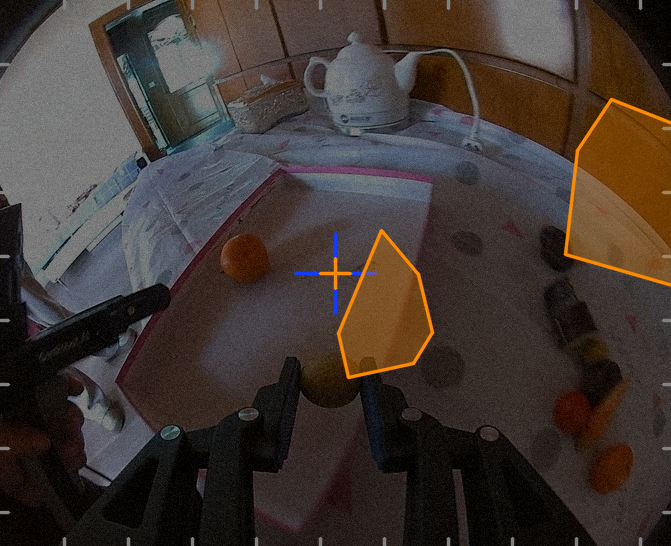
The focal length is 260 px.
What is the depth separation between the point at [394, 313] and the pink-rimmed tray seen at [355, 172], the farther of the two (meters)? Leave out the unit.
0.087
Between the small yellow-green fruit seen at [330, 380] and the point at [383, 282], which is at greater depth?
point at [383, 282]
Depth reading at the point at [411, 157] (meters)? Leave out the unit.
0.299
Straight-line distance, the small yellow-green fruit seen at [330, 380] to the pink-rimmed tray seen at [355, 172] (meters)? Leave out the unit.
0.227
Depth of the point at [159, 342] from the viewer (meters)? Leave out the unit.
0.185
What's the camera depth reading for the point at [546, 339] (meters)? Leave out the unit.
0.146
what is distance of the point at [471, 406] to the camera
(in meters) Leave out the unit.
0.131
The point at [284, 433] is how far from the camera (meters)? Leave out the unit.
0.069
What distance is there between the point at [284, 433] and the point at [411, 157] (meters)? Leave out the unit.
0.322
